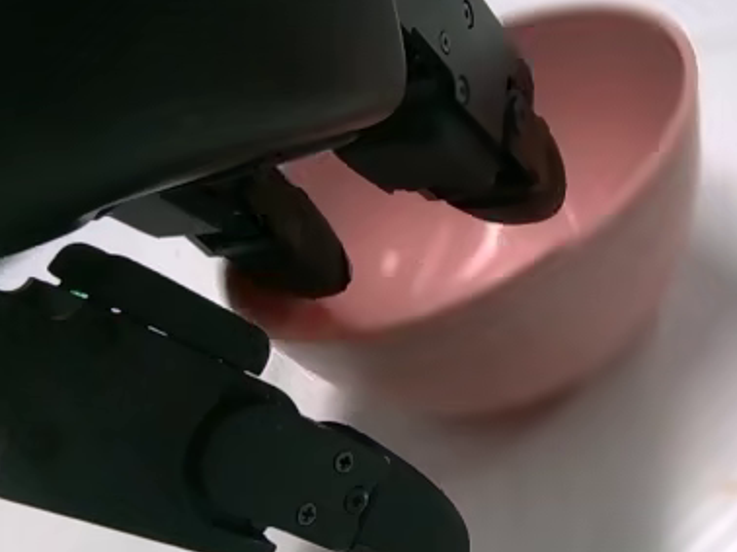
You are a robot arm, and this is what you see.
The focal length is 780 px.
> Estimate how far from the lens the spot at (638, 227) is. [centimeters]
The depth is 14.8 cm.
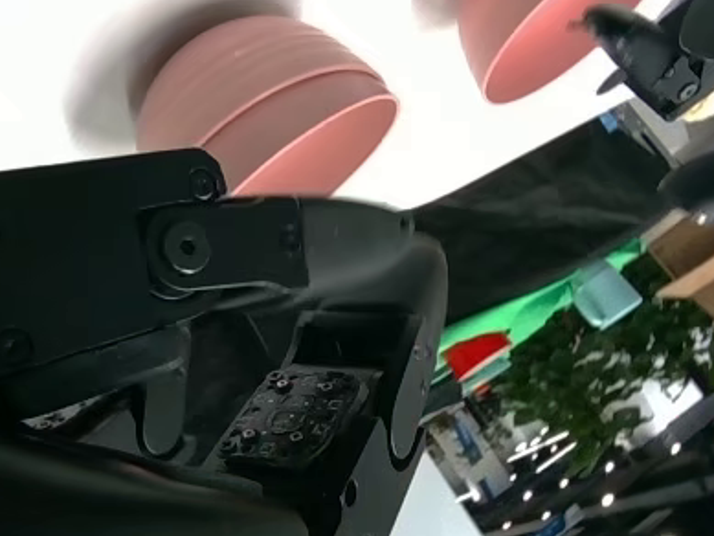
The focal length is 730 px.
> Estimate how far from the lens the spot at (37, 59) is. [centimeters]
The depth is 27.2 cm.
